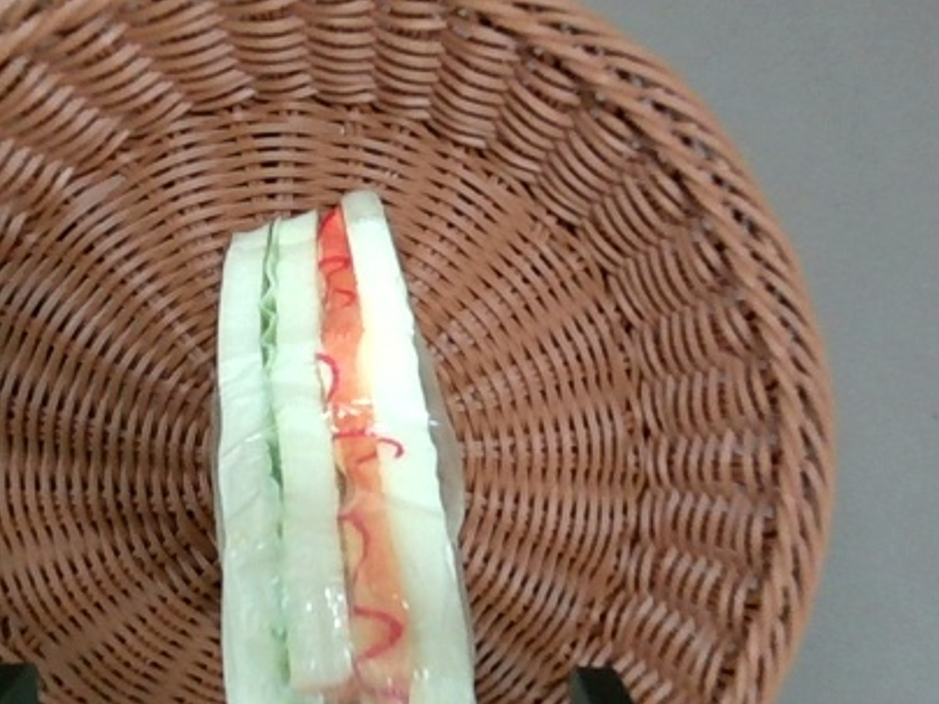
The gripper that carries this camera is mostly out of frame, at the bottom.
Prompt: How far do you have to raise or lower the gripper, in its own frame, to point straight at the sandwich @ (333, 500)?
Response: up 2.4 centimeters

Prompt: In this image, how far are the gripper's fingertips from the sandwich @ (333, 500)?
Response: 4.2 centimeters

